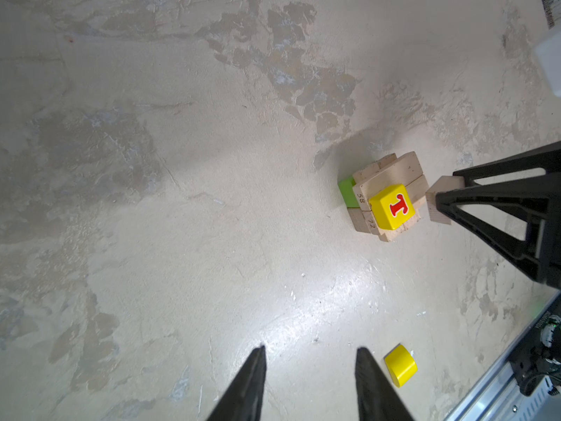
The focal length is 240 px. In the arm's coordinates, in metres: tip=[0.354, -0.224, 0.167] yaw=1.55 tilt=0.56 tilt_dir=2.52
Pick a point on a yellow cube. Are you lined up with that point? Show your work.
Yellow cube: pixel (391, 205)
Where the gripper would land: (258, 254)
Gap right in the image ≈ 0.105 m
Gap up in the image ≈ 0.047 m
Image right, in the arm's axes = (cos(yaw), sin(yaw)) = (cos(1.55), sin(1.55)) = (0.021, 1.000)
Image up, in the arm's axes = (-sin(yaw), cos(yaw)) = (-1.000, 0.021)
Move = gap right × image right + gap up × image up = 0.105 × (0.021, 1.000) + 0.047 × (-1.000, 0.021) = (-0.045, 0.106) m
New position = tip + move = (0.354, -0.224) + (-0.045, 0.106) = (0.309, -0.118) m
Distance to move = √((-0.045)² + 0.106²) = 0.115 m
Lined up (within 0.02 m)? 0.115 ≥ 0.02, so no
